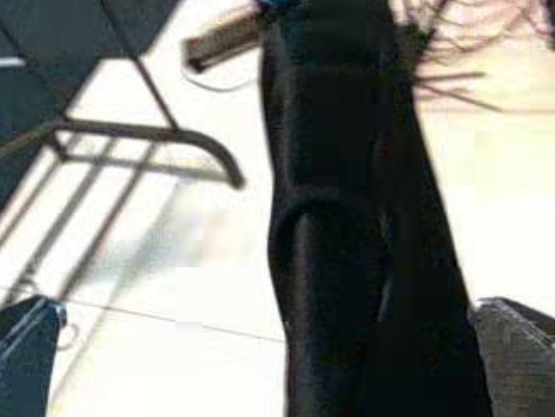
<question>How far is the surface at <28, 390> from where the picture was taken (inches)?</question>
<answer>3.4 inches.</answer>
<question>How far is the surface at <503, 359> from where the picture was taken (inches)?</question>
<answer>4.1 inches.</answer>
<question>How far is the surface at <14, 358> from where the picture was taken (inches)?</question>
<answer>3.3 inches.</answer>
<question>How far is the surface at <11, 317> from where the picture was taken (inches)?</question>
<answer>3.7 inches.</answer>
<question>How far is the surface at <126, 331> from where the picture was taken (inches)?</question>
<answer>47.1 inches.</answer>
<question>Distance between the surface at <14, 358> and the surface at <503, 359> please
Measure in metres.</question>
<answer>0.070 metres.</answer>
